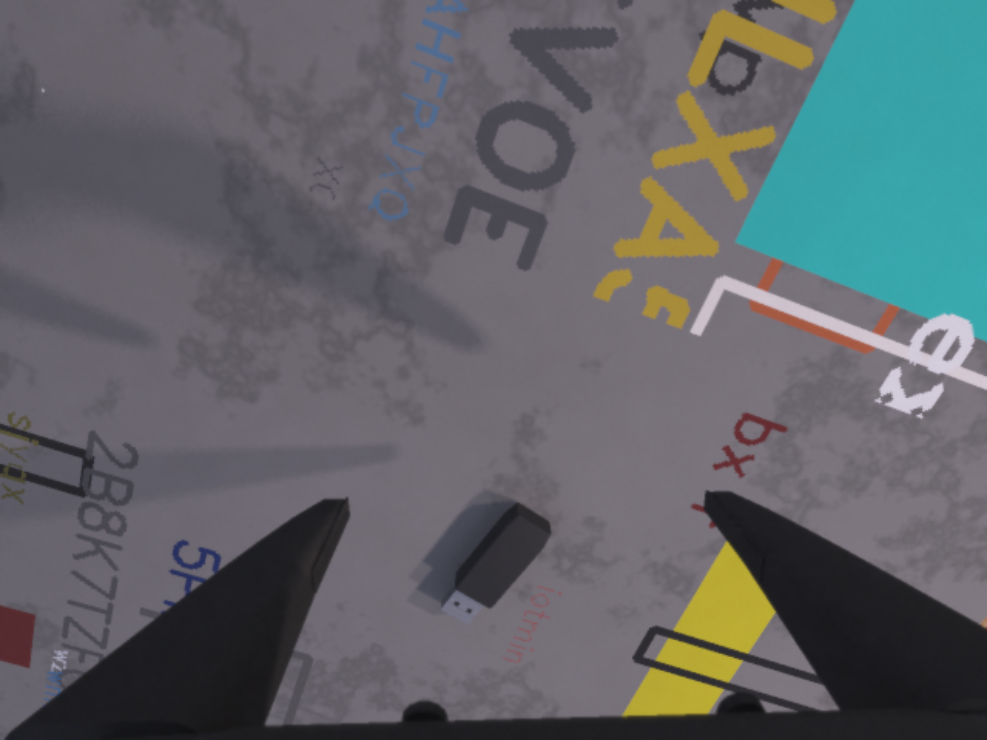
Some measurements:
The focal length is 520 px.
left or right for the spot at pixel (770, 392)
To grasp the spot at pixel (770, 392), the jaws have to slide right.
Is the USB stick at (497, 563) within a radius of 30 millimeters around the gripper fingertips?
no
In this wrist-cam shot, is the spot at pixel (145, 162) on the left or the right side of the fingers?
For alignment with the spot at pixel (145, 162), the direction of travel is left.
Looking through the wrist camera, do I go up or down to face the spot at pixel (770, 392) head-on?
In image space, the end effector points at the spot at pixel (770, 392) after moving up.
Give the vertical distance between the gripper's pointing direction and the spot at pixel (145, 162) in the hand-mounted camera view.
The gripper's vertical error to the spot at pixel (145, 162), expressed in its own frame, is 81 millimeters up.
